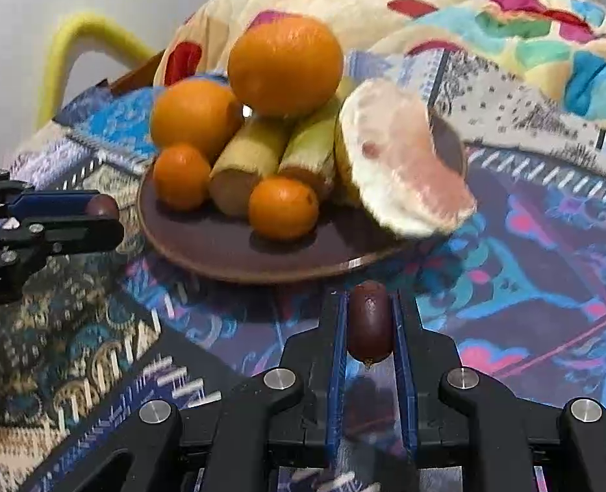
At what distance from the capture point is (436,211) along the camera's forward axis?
158 mm

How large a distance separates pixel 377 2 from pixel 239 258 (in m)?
0.53

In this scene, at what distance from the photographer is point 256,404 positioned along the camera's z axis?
0.247 feet

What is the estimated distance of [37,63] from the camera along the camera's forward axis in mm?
970

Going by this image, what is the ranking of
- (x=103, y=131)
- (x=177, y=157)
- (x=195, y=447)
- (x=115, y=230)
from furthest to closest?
(x=103, y=131) → (x=177, y=157) → (x=115, y=230) → (x=195, y=447)

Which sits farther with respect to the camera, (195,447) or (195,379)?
(195,379)

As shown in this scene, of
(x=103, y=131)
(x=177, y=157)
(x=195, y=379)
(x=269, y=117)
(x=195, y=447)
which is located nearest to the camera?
(x=195, y=447)

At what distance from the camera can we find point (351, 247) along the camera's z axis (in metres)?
0.18

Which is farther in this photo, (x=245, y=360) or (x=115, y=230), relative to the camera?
(x=115, y=230)

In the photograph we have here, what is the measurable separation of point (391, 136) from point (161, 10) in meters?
1.53

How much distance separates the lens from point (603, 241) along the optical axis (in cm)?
16.9

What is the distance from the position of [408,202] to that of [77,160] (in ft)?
0.99

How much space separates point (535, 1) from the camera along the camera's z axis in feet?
2.17

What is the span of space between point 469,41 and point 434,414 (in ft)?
1.55

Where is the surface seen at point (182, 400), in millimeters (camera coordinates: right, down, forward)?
(-51, 64, 153)

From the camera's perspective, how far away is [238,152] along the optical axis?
20.7cm

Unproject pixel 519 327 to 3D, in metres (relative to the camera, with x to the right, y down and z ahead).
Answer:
(0.091, 0.037, 0.152)

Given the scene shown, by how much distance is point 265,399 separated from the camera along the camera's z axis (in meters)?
0.08

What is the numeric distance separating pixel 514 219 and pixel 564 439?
0.529 feet

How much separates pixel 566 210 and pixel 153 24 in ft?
5.12

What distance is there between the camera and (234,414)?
7.3 cm

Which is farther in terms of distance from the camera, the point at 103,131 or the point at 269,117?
the point at 103,131

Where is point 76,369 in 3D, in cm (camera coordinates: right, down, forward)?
(-11.3, 6.2, 16.9)
